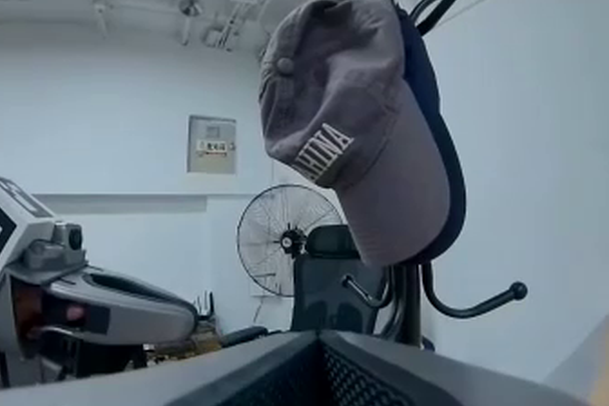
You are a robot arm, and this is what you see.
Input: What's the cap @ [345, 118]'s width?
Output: approximately 13.3 cm
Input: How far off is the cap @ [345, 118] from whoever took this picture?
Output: approximately 21.0 cm
